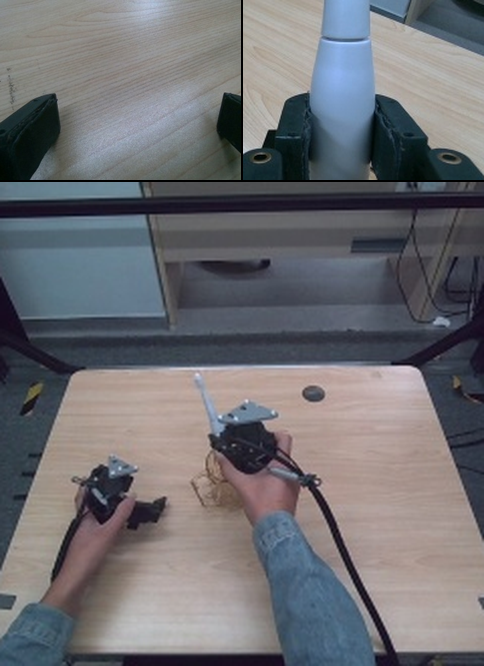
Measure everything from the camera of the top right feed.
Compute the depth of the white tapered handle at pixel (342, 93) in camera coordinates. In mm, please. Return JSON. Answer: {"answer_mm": 89}
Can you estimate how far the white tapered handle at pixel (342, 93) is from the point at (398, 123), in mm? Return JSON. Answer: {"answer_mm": 20}
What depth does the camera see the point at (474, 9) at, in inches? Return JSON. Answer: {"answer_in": 68.4}
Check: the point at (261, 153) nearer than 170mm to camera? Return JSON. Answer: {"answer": true}
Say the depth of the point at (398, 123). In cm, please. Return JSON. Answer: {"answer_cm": 8.5}
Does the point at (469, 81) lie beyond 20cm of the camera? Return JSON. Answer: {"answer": true}
